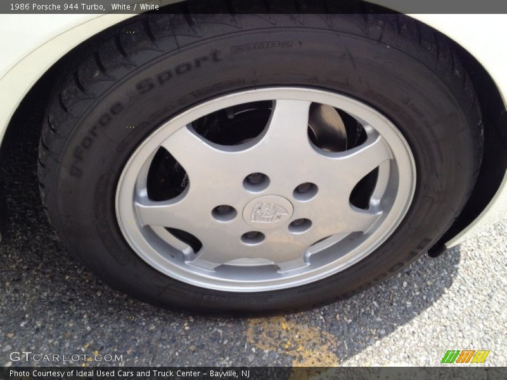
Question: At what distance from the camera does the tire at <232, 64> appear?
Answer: 102.4cm.

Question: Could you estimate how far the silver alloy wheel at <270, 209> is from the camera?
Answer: 118.0cm.

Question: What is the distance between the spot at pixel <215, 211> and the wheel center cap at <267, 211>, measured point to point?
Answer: 7.8cm.

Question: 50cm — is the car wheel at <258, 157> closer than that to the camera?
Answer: No.

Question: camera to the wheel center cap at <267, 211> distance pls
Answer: 118.3cm.

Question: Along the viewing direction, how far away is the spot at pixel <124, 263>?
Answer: 121.6cm.

